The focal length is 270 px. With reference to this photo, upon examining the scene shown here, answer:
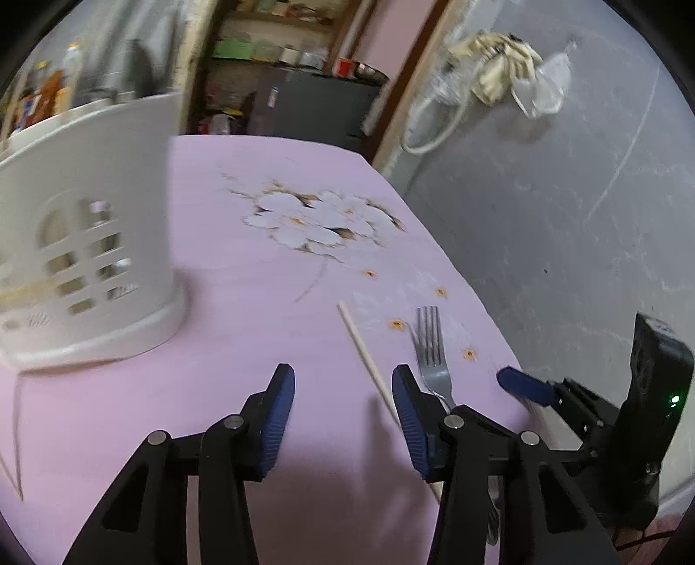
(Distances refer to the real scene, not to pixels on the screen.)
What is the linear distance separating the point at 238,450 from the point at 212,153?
363mm

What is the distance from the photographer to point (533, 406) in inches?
7.42

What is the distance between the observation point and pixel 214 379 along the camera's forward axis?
129 millimetres

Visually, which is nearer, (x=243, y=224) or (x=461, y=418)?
(x=461, y=418)

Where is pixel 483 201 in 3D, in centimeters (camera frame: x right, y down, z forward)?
(41.1, -29.7, 67.2)

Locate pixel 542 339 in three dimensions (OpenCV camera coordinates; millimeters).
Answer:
(512, 95, 546)

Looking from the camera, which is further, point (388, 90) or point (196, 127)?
point (196, 127)

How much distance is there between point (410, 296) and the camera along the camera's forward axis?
225 millimetres

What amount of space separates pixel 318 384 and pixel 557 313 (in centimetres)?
65.1

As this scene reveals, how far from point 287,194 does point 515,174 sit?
2.096 ft

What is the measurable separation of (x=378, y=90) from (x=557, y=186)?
0.909 m

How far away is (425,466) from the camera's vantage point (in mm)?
65

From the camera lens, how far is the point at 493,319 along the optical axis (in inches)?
26.98

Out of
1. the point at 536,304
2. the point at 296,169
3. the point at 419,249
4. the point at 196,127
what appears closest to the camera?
the point at 419,249

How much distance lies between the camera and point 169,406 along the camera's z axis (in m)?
0.109

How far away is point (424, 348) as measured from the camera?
0.190m

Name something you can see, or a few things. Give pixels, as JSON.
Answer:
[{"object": "white utensil holder", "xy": [83, 244]}]

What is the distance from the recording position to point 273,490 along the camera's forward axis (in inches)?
3.91
